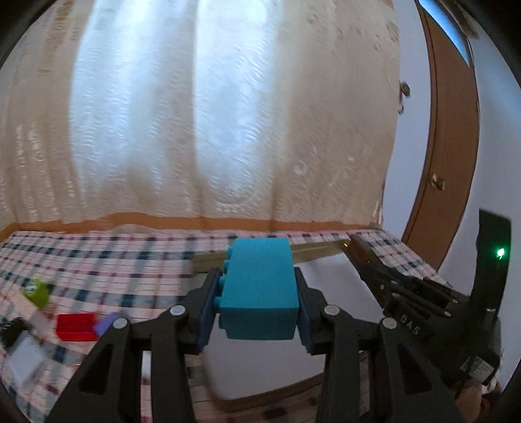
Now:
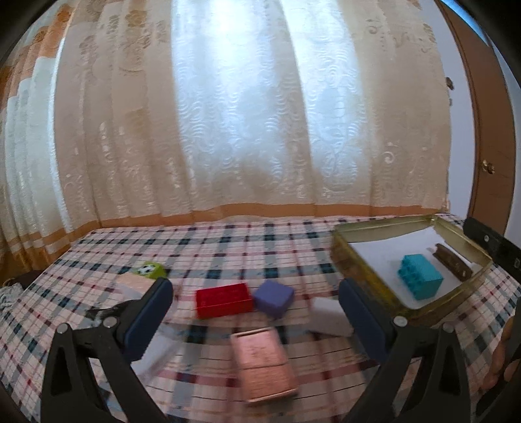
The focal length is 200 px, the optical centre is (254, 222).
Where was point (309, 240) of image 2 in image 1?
[181, 263]
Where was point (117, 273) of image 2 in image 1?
[21, 286]
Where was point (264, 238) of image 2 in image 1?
[140, 255]
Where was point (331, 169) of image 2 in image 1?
[220, 179]
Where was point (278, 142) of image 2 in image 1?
[159, 150]
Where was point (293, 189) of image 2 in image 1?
[175, 201]
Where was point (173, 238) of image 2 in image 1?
[67, 248]
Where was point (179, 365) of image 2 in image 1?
[49, 378]
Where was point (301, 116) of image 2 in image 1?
[185, 120]
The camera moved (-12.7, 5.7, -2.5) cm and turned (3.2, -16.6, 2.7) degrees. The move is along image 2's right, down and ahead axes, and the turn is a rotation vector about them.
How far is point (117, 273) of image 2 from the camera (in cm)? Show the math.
Match in image 1: (21, 286)
Lens distortion: too large to triangulate
Depth by eye ≈ 27.8 cm
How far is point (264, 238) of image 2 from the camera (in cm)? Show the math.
Match in image 1: (140, 255)
Lens distortion: too large to triangulate
Depth by eye ≈ 37.9 cm
